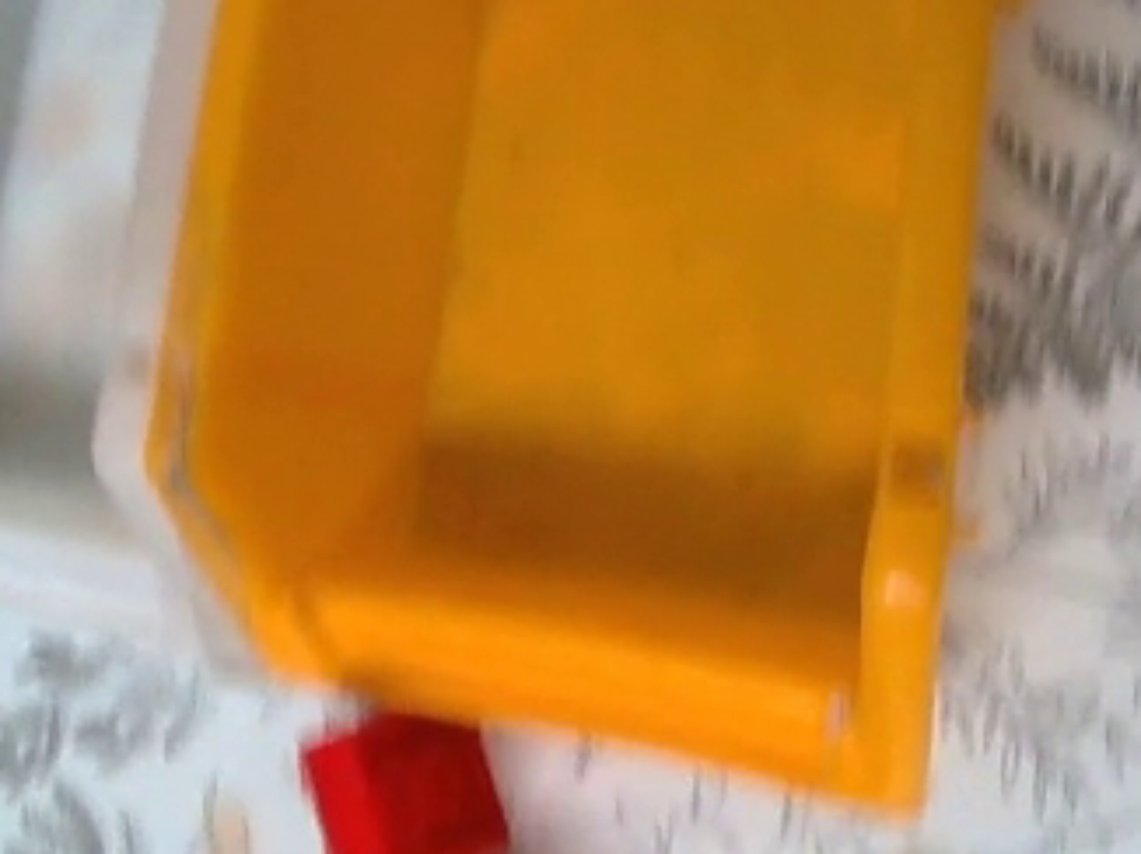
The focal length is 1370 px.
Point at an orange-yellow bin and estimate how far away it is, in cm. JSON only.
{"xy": [614, 180], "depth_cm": 27.5}
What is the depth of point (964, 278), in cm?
18.2
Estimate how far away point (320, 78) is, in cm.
23.7
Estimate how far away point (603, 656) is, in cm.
22.2
